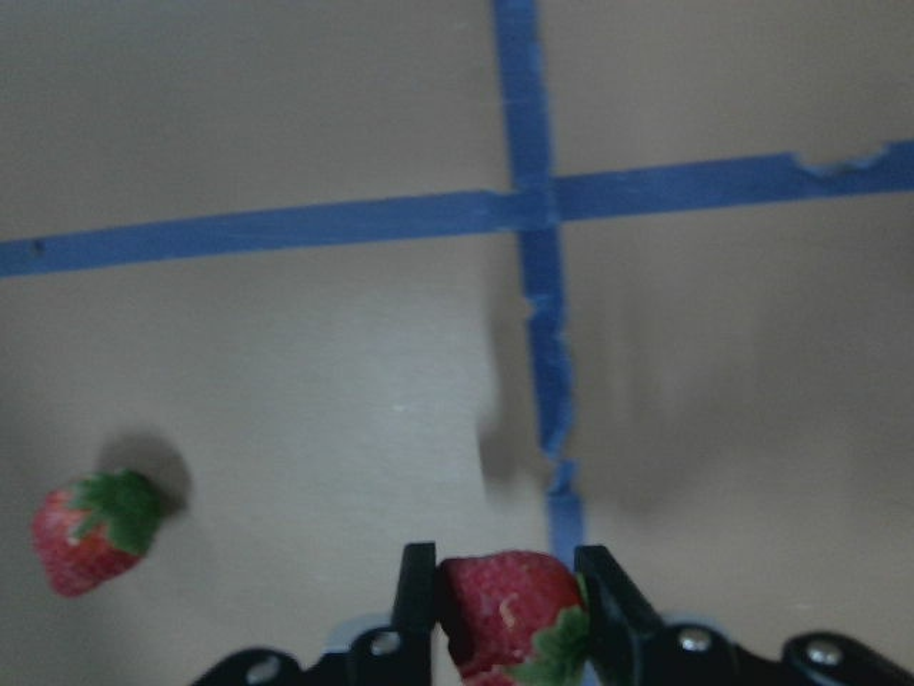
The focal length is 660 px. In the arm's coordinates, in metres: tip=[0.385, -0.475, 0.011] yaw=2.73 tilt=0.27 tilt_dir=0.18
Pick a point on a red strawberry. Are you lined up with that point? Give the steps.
Red strawberry: pixel (93, 528)
Where the gripper would land: (519, 547)
Gap right in the image ≈ -0.114 m
Gap up in the image ≈ 0.006 m
Image right, in the arm's axes = (cos(yaw), sin(yaw)) = (cos(2.73), sin(2.73)) = (-0.916, 0.400)
Image up, in the arm's axes = (-sin(yaw), cos(yaw)) = (-0.400, -0.916)
Move = gap right * image right + gap up * image up = -0.114 * (-0.916, 0.400) + 0.006 * (-0.400, -0.916) = (0.102, -0.051) m
Goal = tip + move = (0.385, -0.475) + (0.102, -0.051) = (0.487, -0.526) m
Distance to move = sqrt(0.102^2 + (-0.051)^2) = 0.114 m
Lined up (within 0.02 m)? 0.114 >= 0.02, so no
